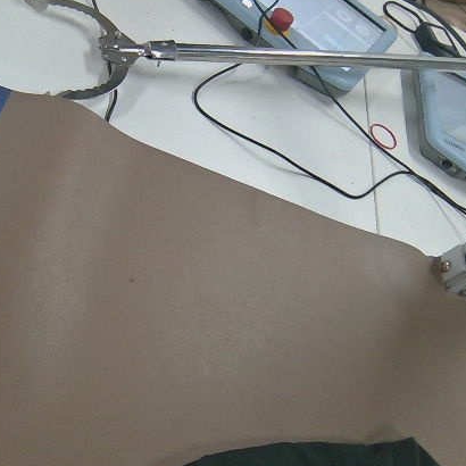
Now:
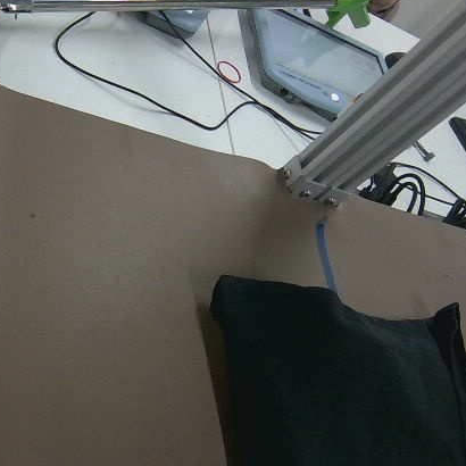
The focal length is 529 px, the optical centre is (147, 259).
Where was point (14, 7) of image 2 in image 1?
[158, 54]
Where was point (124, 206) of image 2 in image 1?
[238, 281]
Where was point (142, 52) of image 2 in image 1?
[287, 109]
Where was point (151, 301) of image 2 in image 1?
[253, 402]
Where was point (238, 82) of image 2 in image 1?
[392, 148]
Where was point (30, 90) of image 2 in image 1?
[160, 139]
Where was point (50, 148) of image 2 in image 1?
[165, 206]
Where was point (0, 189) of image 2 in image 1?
[102, 246]
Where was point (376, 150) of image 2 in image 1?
out of view
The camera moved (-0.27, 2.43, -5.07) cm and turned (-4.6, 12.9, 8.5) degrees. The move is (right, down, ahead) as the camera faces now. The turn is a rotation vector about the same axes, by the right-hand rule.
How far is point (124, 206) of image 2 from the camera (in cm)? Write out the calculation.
Same point in image 1: (238, 281)
Lens distortion: small
Without the rotation = (238, 281) rotated by (4.6, -12.9, -8.5) degrees = (117, 234)
Disparity in y = 234 - 206 = 28 px
Pixels from centre = 234 - 259 = -25 px
Depth = (focal length * move down - pixels from centre * move ahead) / disparity = (529 * 2.43 - (-25) * (-5.07)) / 28 = (1285.47 - 126.75) / 28 = 1158.72 / 28 = 41.4 cm
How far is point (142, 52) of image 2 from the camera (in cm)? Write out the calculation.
Same point in image 1: (287, 109)
Lens distortion: small
Without the rotation = (287, 109) rotated by (4.6, -12.9, -8.5) degrees = (141, 57)
Disparity in y = 57 - 52 = 5 px, too small to triangulate
Depth ~ 70.7 cm
